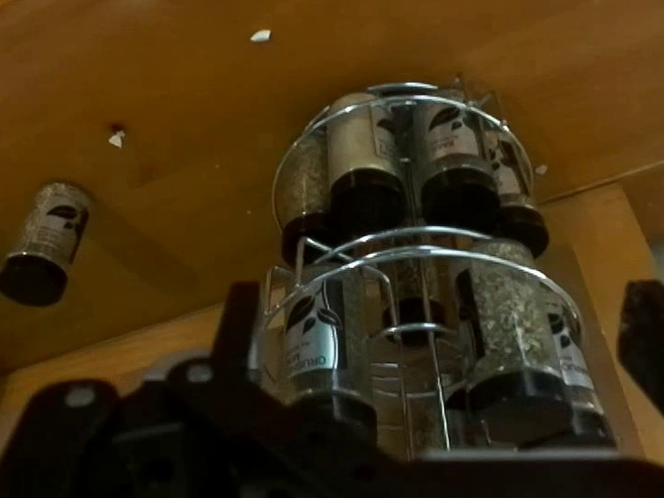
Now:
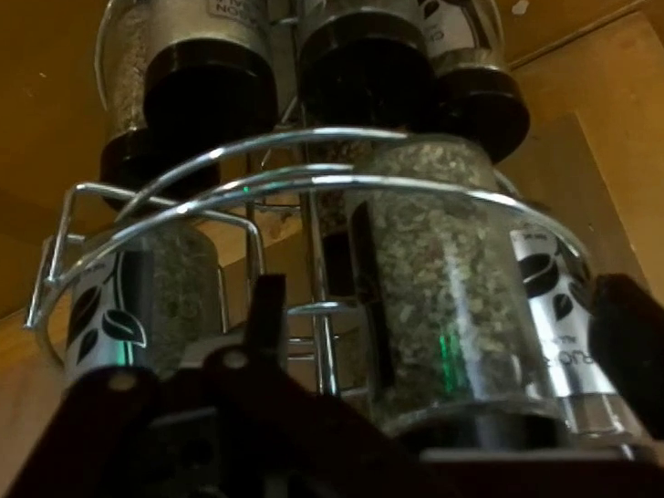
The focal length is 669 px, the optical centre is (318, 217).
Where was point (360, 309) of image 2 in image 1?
[462, 324]
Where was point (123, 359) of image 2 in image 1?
[333, 333]
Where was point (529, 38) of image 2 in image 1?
[545, 189]
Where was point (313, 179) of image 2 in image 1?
[443, 252]
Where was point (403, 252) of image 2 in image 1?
[489, 295]
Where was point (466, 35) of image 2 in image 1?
[515, 185]
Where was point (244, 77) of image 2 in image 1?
[393, 191]
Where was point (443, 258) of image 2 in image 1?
[511, 300]
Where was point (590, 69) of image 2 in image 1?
[583, 215]
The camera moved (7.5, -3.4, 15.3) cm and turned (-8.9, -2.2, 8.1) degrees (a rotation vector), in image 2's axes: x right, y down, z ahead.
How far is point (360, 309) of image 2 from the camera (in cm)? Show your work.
Match in image 1: (462, 324)
Lens distortion: small
Without the rotation = (462, 324) rotated by (8.9, 2.2, -8.1) degrees = (494, 197)
Parallax in x = 494 - 360 = 134 px
Pixels from centre = 494 - 318 = 176 px
Depth = (focal length * move right - pixels from centre * move ahead) / parallax = (669 * 7.5 - 176 * 15.3) / 134 = (5017.5 - 2692.8) / 134 = 2324.7 / 134 = 17.3 cm
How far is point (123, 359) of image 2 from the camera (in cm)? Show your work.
Match in image 1: (333, 333)
Lens distortion: small
Without the rotation = (333, 333) rotated by (8.9, 2.2, -8.1) degrees = (367, 223)
Parallax in x = 367 - 123 = 244 px
Pixels from centre = 367 - 318 = 49 px
Depth = (focal length * move right - pixels from centre * move ahead) / parallax = (669 * 7.5 - 49 * 15.3) / 244 = (5017.5 - 749.7) / 244 = 4267.8 / 244 = 17.5 cm
